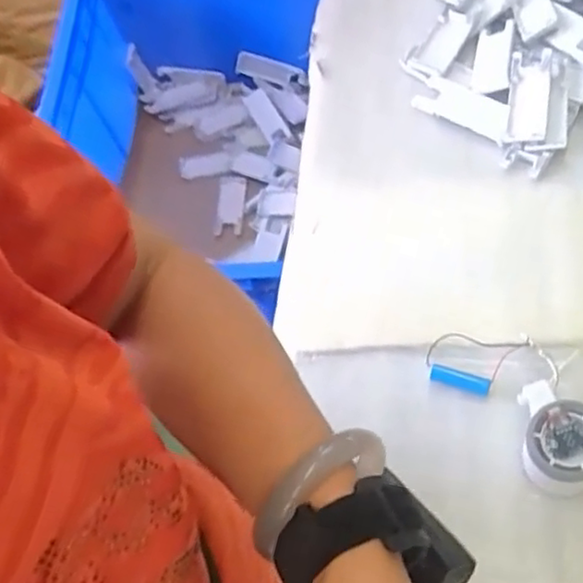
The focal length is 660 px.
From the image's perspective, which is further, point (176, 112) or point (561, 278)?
point (176, 112)

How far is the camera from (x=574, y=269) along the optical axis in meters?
0.54

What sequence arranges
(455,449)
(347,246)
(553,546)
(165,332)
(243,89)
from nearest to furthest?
(165,332)
(553,546)
(455,449)
(347,246)
(243,89)

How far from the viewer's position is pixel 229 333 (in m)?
0.34

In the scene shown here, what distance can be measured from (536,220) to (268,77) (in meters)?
0.65

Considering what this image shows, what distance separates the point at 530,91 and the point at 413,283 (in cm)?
23.3

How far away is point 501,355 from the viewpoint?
0.52m

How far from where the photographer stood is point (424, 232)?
23.74 inches

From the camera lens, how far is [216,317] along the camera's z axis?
0.34 meters

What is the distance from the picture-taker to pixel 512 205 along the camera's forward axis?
59.6cm

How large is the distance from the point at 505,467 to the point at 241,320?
0.26 m

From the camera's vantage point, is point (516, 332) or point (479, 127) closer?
point (516, 332)

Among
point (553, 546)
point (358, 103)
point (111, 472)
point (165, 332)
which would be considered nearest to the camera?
point (111, 472)

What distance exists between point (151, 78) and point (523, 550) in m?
0.93

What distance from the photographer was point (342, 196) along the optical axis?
25.11 inches

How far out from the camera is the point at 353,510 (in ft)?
0.87

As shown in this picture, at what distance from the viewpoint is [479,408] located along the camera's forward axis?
50.2cm

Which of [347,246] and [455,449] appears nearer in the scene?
[455,449]

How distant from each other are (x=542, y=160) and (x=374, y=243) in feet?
0.59

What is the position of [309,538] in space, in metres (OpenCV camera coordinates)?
(0.008, 0.102, 0.269)

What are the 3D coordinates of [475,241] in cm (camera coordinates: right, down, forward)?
(16.7, -4.5, 58.3)

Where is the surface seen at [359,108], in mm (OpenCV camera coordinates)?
(74, -187, 694)

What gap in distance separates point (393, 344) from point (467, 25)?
0.37 metres
